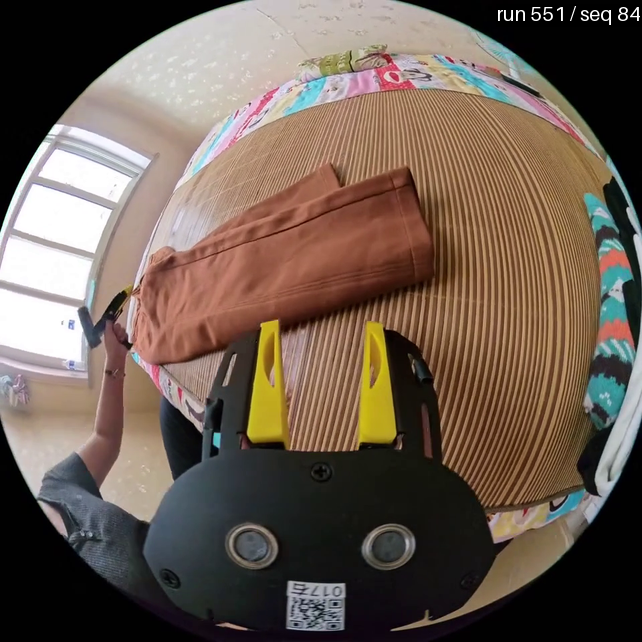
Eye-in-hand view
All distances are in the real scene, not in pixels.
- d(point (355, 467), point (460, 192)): 31.2 centimeters.
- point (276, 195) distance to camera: 27.4 centimeters.
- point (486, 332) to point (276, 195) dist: 36.5 centimeters.
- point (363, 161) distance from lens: 23.6 centimeters.
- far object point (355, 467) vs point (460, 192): Point (460, 192).
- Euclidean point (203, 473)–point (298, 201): 32.4 centimeters.
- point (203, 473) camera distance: 4.0 centimeters.
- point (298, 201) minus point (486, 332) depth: 10.2 centimeters.
